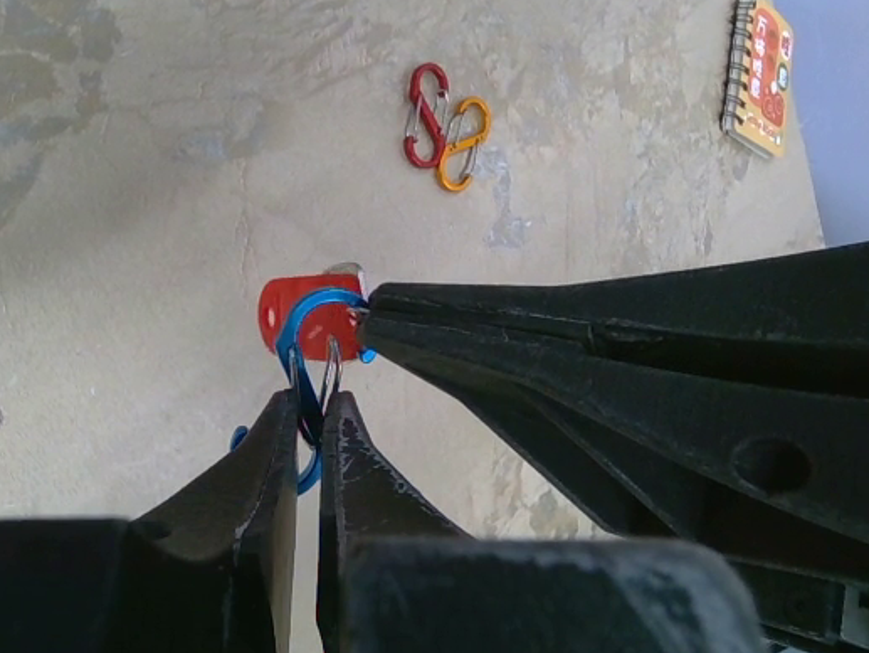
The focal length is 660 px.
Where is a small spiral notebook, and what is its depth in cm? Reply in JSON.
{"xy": [758, 53], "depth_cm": 48.2}
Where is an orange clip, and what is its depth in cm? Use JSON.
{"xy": [463, 143], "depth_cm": 33.3}
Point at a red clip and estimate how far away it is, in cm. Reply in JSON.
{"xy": [426, 115], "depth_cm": 32.0}
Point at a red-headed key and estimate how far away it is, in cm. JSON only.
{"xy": [331, 325], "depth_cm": 14.7}
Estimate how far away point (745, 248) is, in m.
0.503
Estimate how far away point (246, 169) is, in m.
0.273
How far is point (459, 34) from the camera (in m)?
0.335
